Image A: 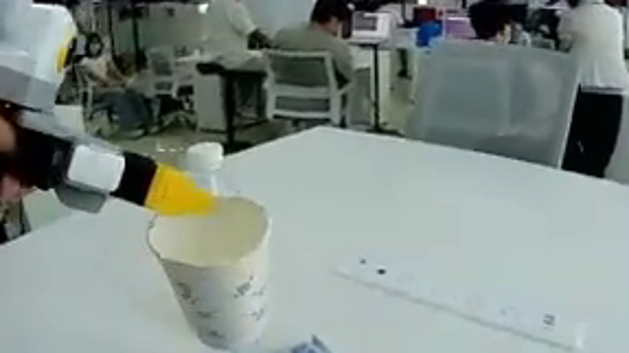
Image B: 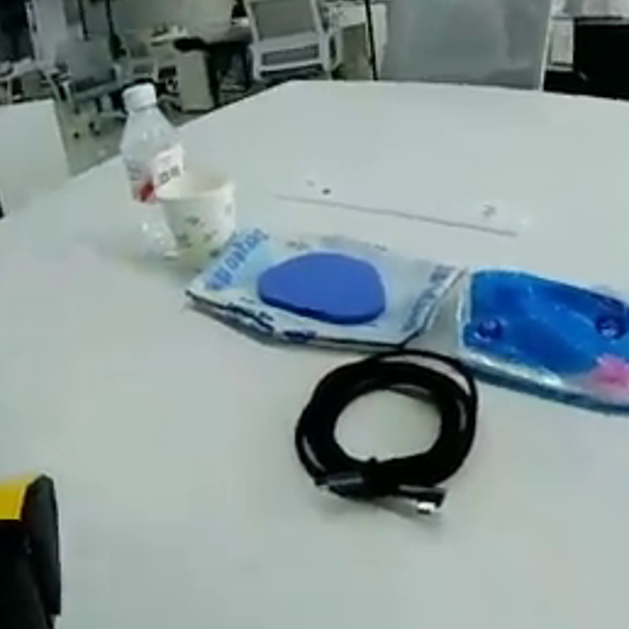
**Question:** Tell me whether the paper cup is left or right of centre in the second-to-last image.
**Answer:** left

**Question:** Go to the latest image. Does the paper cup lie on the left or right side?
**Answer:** left

